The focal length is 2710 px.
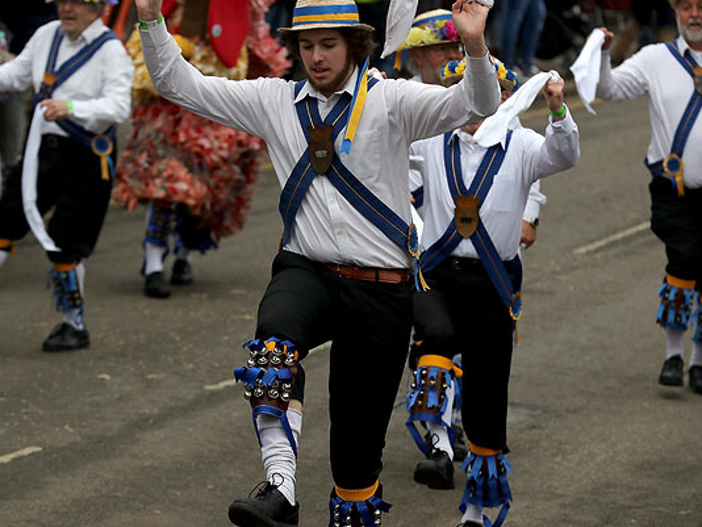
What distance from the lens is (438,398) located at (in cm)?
1145

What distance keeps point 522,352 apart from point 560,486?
4006 millimetres

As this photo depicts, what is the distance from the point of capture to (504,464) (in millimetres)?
10874

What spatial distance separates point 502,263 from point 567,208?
479 inches

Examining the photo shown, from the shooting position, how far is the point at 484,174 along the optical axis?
11.2 m

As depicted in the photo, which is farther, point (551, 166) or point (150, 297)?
point (150, 297)

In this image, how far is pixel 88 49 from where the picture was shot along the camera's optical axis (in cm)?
1618

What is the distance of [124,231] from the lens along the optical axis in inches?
872

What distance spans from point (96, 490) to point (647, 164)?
432 centimetres

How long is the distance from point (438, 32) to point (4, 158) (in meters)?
11.6

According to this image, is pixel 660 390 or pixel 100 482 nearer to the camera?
pixel 100 482

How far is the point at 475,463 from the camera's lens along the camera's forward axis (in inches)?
427

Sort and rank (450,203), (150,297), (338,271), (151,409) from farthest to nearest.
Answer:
(150,297), (151,409), (450,203), (338,271)

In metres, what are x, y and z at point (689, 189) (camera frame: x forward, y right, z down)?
(14.81, 1.85, -0.40)

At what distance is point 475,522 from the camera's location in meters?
11.0

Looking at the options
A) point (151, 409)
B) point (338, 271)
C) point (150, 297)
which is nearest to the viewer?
point (338, 271)

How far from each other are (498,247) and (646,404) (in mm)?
3813

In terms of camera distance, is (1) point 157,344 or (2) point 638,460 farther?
(1) point 157,344

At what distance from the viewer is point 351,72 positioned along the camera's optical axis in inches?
382

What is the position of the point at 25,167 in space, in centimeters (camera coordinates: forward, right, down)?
(1609, -194, -57)

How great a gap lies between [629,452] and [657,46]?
2.83 metres

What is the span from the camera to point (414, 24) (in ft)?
41.0

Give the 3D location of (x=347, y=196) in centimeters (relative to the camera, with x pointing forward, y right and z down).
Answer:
(952, -1, -24)
